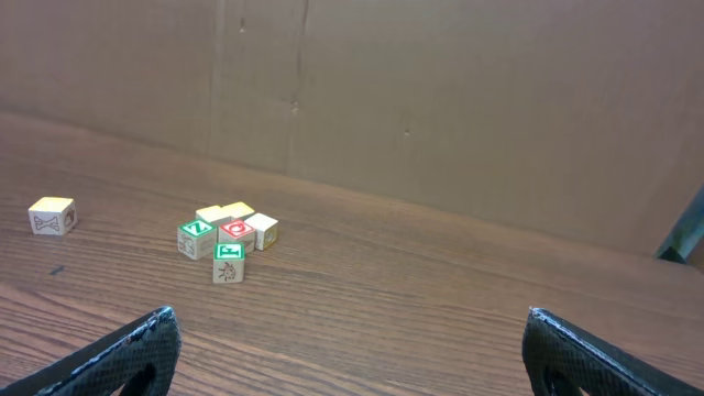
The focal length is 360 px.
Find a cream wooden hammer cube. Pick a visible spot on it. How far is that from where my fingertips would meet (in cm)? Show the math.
Where the fingertips would meet: at (348, 327), depth ≈ 9.5 cm
Cream wooden hammer cube: at (52, 212), depth ≈ 37.5 cm
Forward = object depth - fingertip depth = 37.5 - 9.5 = 28.0 cm
Right of the fingertips ≈ -31.5 cm
Down from the fingertips ≈ -1.7 cm
Straight-line distance = √(forward² + right² + down²) = √(28.0² + (-31.5)² + (-1.7)²) = 42.2 cm
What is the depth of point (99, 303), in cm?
31.7
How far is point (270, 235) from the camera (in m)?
0.433
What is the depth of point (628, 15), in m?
0.486
